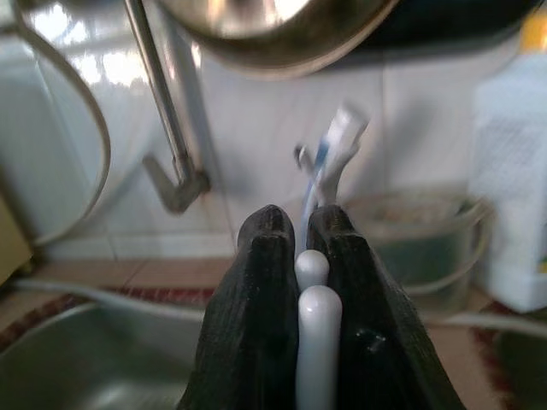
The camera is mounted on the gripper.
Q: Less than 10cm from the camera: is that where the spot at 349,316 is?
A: yes
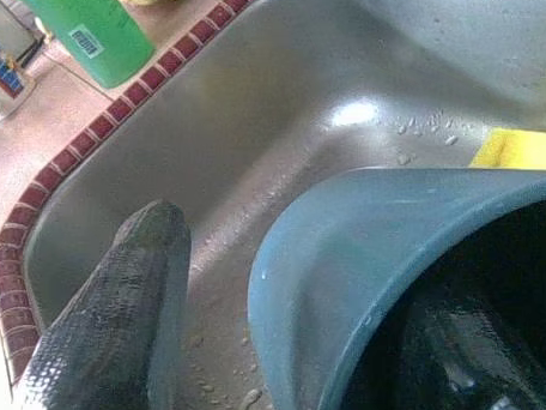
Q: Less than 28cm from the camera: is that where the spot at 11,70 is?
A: no
